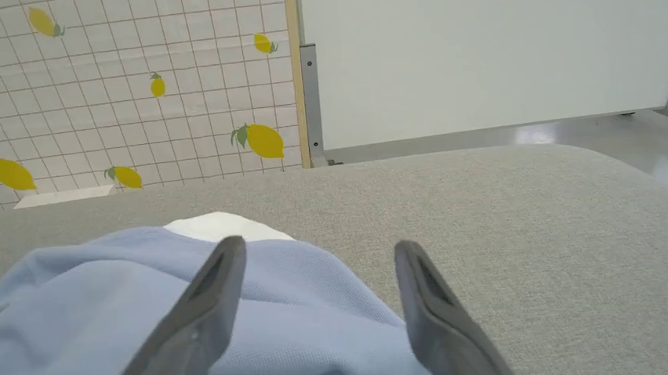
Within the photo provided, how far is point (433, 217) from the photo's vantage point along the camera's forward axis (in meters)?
0.32

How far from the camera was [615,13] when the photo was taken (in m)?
1.10

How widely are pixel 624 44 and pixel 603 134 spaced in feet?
0.89

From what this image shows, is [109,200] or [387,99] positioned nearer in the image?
[109,200]

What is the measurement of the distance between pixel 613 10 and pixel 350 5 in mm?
721

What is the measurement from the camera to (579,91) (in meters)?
1.20

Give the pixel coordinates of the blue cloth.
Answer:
(289, 341)

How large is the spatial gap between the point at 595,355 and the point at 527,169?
232 millimetres

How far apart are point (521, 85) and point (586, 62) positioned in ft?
0.63

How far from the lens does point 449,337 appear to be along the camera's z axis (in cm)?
7.7

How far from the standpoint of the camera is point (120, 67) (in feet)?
2.57

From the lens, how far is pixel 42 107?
0.79 meters

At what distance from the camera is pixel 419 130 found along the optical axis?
1.17m

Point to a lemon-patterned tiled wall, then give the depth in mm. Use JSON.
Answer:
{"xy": [39, 91], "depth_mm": 773}

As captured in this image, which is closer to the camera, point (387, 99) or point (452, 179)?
point (452, 179)

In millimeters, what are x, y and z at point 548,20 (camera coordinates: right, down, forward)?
(566, -440, 1083)

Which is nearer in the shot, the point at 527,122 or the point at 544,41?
the point at 544,41

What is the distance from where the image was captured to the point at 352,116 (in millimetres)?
1115

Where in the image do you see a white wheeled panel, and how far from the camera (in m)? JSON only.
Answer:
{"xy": [493, 27], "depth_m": 1.065}

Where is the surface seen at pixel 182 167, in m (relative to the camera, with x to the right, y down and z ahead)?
(-0.363, -0.047, 0.911)
